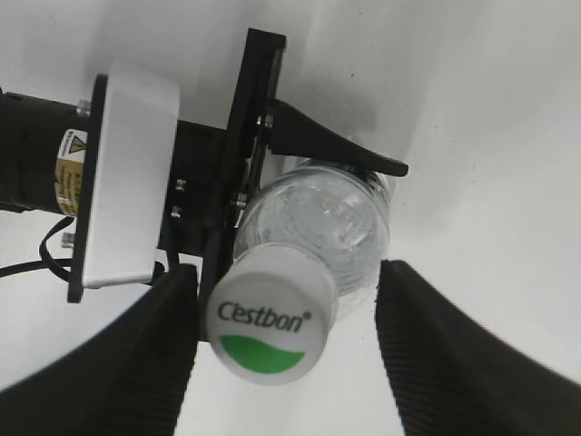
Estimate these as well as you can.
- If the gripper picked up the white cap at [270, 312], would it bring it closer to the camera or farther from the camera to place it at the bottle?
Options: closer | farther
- farther
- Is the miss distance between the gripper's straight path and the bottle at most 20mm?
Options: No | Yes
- Yes
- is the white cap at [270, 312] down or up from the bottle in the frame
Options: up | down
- down
